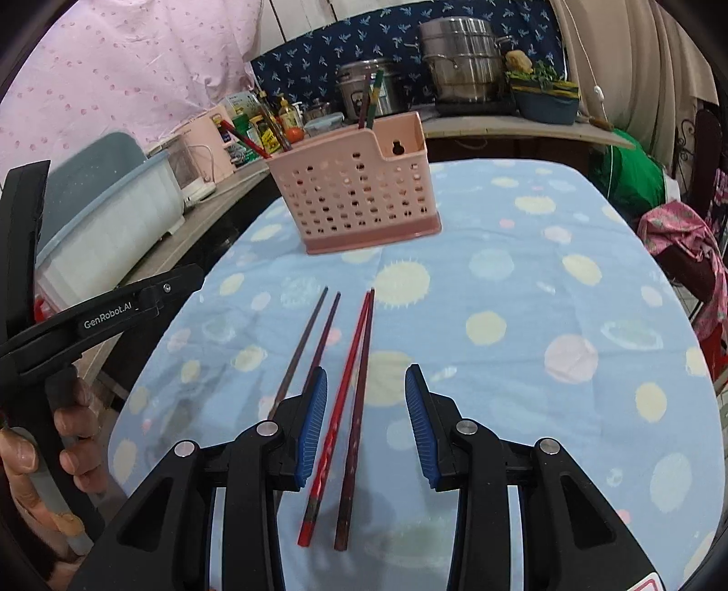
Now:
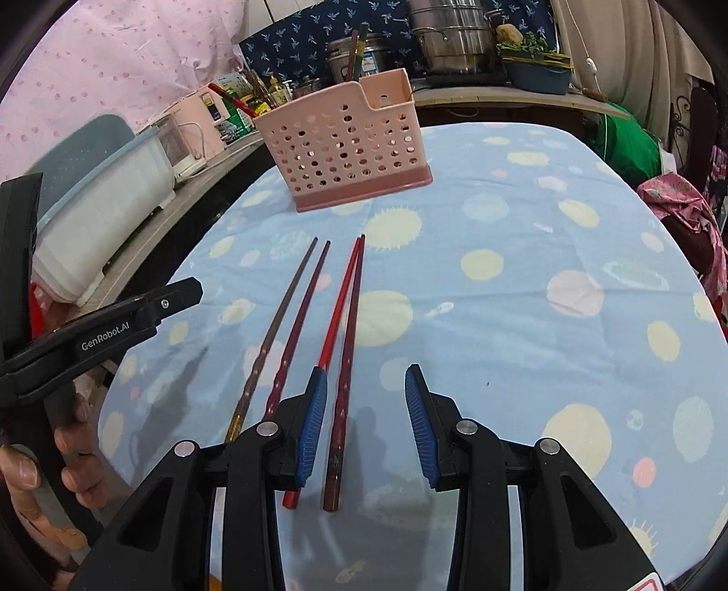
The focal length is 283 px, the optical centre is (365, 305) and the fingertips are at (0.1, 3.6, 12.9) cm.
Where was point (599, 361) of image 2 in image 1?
[586, 424]
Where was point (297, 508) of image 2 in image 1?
[310, 546]
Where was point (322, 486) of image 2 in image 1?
[334, 531]
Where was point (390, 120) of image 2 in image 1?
[402, 170]
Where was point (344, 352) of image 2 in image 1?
[354, 411]
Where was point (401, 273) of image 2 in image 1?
[409, 333]
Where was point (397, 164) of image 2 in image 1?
[407, 214]
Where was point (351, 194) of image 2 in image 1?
[361, 240]
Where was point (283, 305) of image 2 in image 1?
[295, 358]
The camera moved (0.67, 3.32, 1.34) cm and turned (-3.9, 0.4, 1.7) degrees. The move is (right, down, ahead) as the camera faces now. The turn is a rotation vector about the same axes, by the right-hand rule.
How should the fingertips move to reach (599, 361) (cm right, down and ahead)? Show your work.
Same point in image 1: (586, 424)
Lens distortion: too large to triangulate
Depth ≈ 12.9 cm
Right of the camera ≈ 14.5 cm
Down from the camera ≈ 3.5 cm
From the fingertips = (right, down, depth) - fingertips = (14.5, 3.5, 12.9) - (0.1, 3.6, 12.9) = (14.4, -0.1, 0.0) cm
Would closing now pinch that exact spot? no
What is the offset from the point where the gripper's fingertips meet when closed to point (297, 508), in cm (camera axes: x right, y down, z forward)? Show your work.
Same point in image 1: (310, 546)
Lens distortion: significant, but it mostly cancels in the depth
Corrected for the turn = (310, 546) rotated by (3.9, -0.4, -1.7) degrees = (317, 516)
Parallax in x = 317 - 297 = 20 px
Pixels from centre = 317 - 365 = -48 px
Depth = (focal length × move right - pixels from centre × move ahead) / parallax = (283 × 0.67 - (-48) × 1.34) / 20 = (189.61 - (-64.32)) / 20 = 253.93 / 20 = 12.7 cm
Right of the camera ≈ -3.9 cm
Down from the camera ≈ 11.5 cm
From the fingertips = (right, down, depth) - fingertips = (-3.9, 11.5, 12.7) - (0.1, 3.6, 12.9) = (-4.0, 7.9, -0.2) cm
Would closing now pinch that exact spot? no
